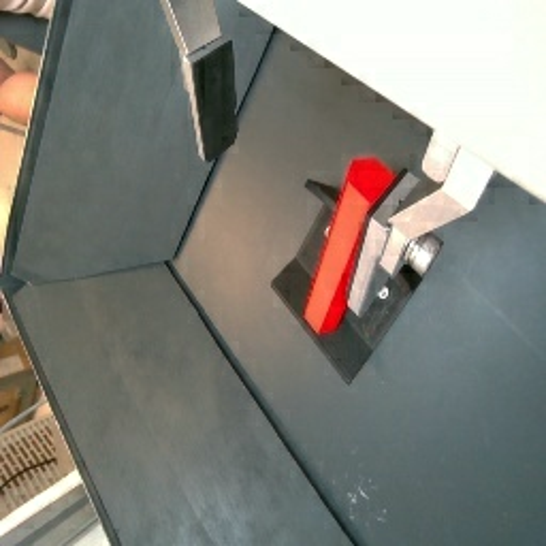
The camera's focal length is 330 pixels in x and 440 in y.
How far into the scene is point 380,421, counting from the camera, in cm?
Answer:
36.5 centimetres.
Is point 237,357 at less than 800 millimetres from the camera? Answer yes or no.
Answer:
yes
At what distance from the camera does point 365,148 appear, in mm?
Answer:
354 millimetres.
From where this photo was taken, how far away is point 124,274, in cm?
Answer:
50.7 centimetres from the camera.
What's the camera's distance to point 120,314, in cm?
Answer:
It's about 48.2 centimetres away.
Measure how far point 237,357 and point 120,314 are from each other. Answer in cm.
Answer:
It's about 17.9 centimetres.
